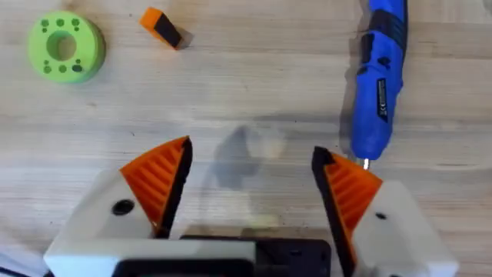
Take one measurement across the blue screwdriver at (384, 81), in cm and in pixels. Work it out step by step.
Actual span ≈ 5.2 cm
Opposite edges: (356, 78), (402, 83)
Span in pixels = √((402 - 356)² + (83 - 78)²) = 46 px
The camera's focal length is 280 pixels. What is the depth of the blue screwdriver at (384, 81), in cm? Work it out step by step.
Depth = focal length · actual span / span in pixels = 280 · 5.2 / 46 = 31.7 cm
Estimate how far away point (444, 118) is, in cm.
36.6
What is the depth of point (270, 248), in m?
0.361
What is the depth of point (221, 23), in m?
0.365
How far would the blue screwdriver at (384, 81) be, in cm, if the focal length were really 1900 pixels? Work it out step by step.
Depth = focal length · actual span / span in pixels = 1900 · 5.2 / 46 = 214.8 cm
